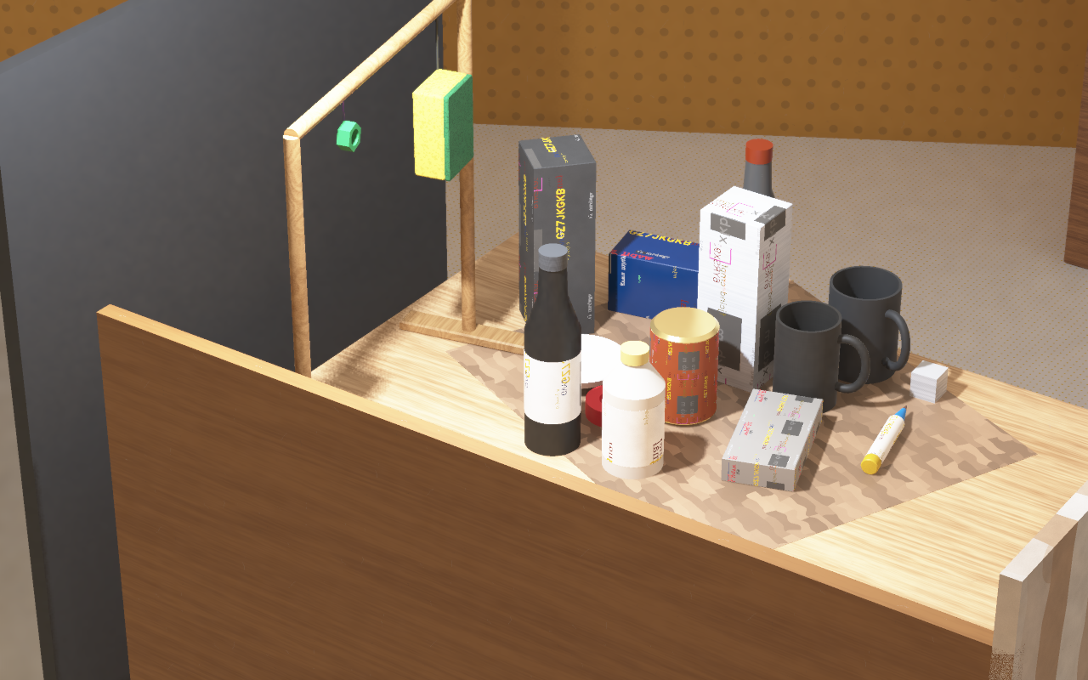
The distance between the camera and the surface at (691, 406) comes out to 2.95 m.
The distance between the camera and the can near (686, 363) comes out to 2.92 m.
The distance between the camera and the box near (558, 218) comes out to 3.05 m.
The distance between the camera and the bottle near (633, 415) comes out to 2.83 m.
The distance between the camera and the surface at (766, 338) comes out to 3.01 m.
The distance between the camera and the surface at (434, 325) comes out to 3.13 m.
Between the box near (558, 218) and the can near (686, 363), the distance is 0.25 m.
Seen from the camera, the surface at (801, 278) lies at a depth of 5.16 m.
